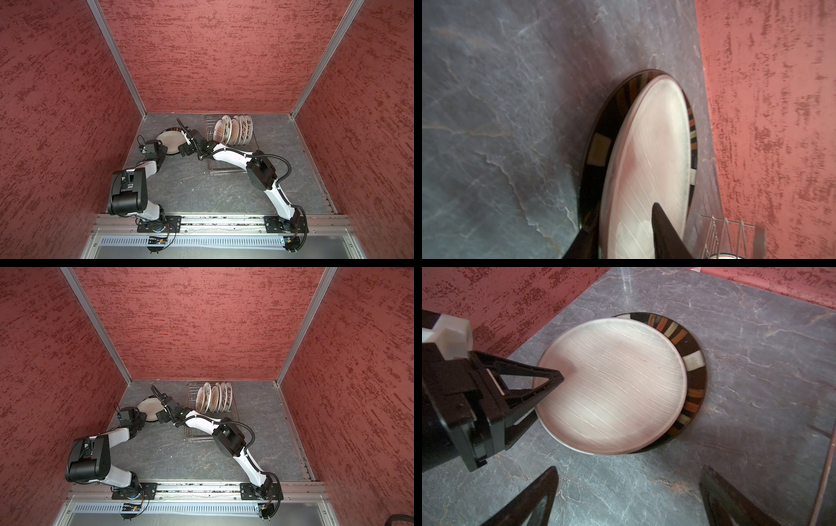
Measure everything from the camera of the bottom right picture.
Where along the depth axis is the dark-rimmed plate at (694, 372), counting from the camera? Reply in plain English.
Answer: The estimated depth of the dark-rimmed plate at (694, 372) from the camera is 8.0 inches.
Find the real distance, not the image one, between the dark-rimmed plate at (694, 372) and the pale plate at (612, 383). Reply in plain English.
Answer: distance from the dark-rimmed plate at (694, 372) to the pale plate at (612, 383) is roughly 4.6 inches
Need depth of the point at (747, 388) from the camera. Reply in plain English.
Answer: The camera sees the point at (747, 388) at a depth of 8.0 inches.
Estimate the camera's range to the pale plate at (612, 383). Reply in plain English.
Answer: The pale plate at (612, 383) is at a depth of 8.5 inches.
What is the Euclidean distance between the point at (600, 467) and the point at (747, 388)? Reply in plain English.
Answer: A straight line from the point at (600, 467) to the point at (747, 388) would be 8.9 inches long.
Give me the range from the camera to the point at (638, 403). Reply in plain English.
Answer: The range from the camera to the point at (638, 403) is 7.9 inches.
